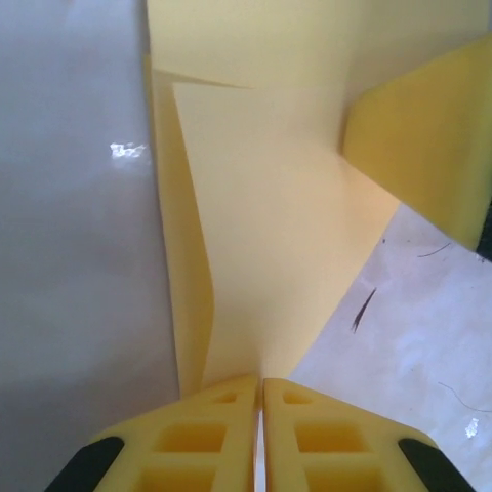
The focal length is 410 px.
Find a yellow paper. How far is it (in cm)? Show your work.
Pixel: (292, 219)
Edges: (280, 91), (305, 351)
Apparent size = √((305 − 280)² + (351 − 91)²) = 261 px
Physical size ≈ 6.1 cm
Depth = focal length × physical size ÷ apparent size = 410 × 6.1 ÷ 261 = 9.6 cm
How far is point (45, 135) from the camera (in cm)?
6.6
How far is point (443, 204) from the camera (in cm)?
6.5
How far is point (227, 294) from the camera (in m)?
0.086
